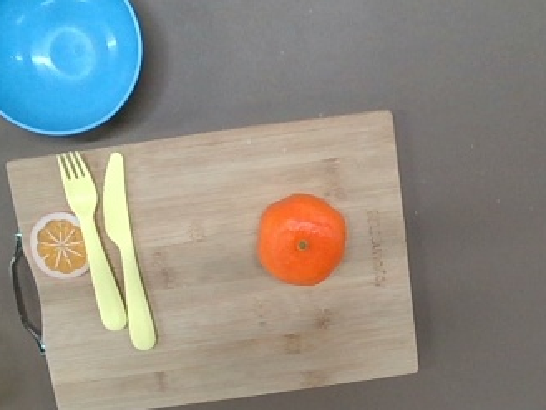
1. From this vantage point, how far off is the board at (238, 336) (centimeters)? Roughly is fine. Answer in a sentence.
The camera is separated from the board at (238, 336) by 57 cm.
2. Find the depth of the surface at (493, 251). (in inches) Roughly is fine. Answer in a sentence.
The estimated depth of the surface at (493, 251) from the camera is 23 in.
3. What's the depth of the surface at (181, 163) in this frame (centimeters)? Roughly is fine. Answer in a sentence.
The surface at (181, 163) appears at a camera distance of 55 cm.
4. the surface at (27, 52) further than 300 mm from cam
Yes.
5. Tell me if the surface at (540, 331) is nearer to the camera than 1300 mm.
Yes.
